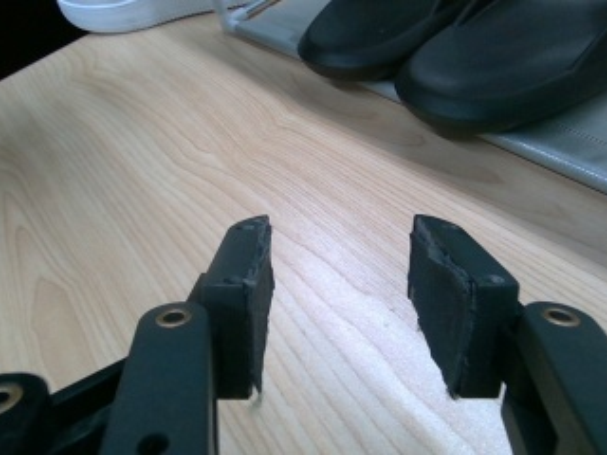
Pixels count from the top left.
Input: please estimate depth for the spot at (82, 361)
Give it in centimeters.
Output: 20.5 centimeters
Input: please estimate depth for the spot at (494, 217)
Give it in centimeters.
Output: 20.2 centimeters
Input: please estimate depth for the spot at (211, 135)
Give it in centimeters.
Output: 29.8 centimeters
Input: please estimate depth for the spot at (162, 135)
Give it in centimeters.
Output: 31.2 centimeters
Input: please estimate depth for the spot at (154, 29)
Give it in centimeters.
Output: 44.0 centimeters
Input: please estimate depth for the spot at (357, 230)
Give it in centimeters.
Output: 21.6 centimeters
